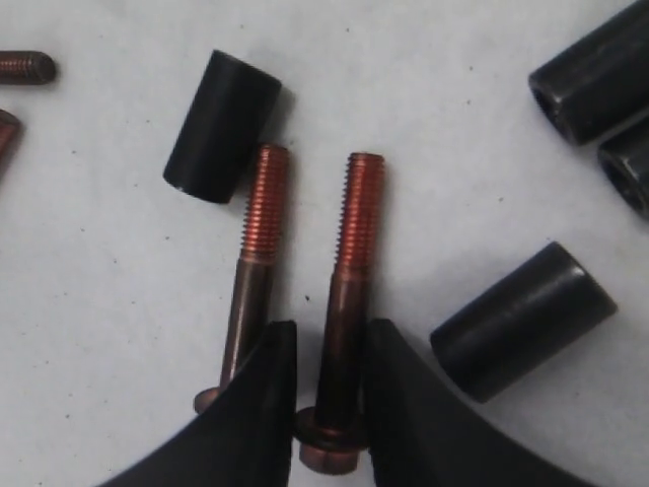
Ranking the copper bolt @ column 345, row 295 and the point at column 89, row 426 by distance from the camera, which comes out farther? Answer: the point at column 89, row 426
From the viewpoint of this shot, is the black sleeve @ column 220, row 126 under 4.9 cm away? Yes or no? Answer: no
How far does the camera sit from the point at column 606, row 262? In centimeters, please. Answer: 10.7 cm
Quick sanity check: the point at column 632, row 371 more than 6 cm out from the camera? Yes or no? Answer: yes
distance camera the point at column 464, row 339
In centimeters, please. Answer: 10.2 cm
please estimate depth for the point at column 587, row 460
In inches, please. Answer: 4.4 in
